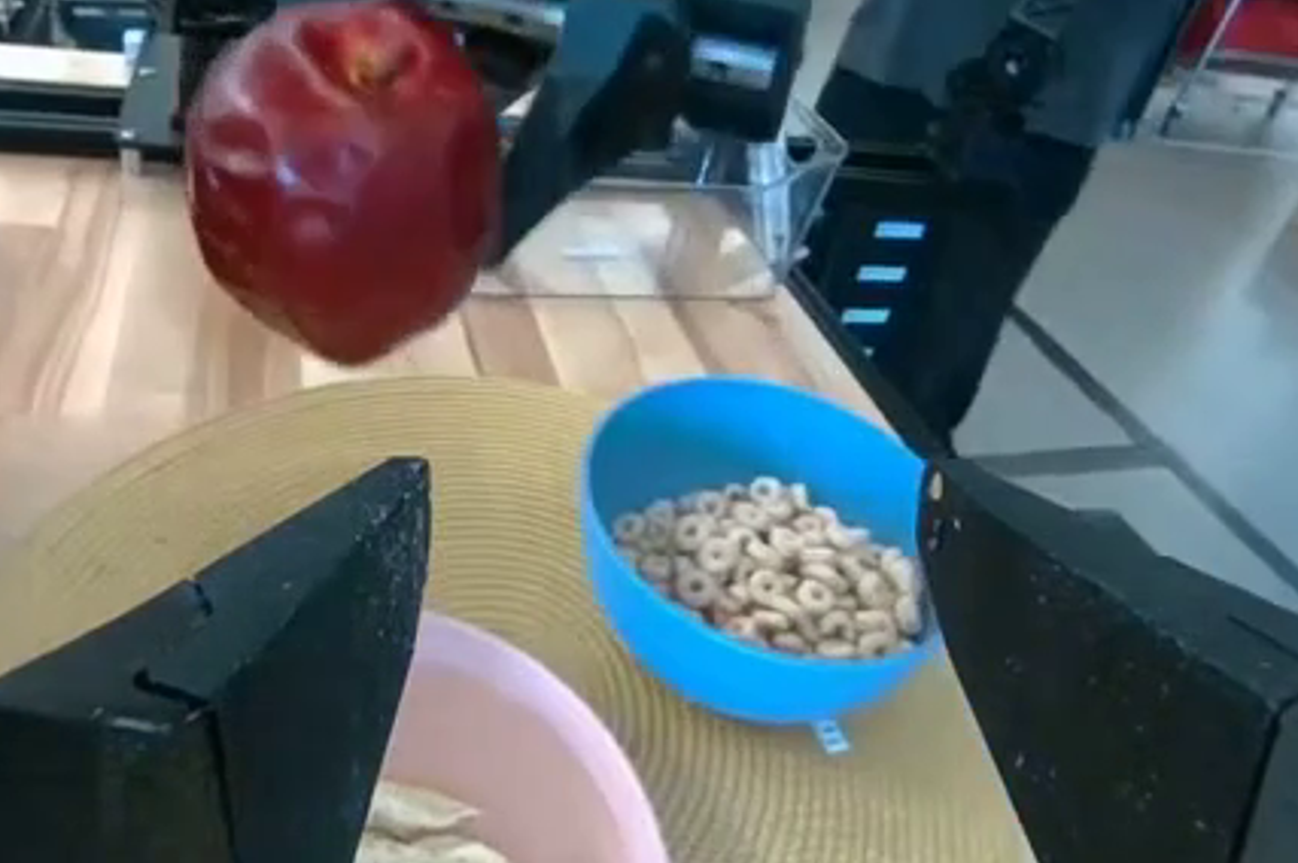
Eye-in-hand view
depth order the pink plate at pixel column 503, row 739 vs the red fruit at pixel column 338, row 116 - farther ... the pink plate
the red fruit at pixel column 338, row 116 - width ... 6.6 centimetres
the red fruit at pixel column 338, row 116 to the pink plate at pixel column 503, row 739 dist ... 22.5 centimetres
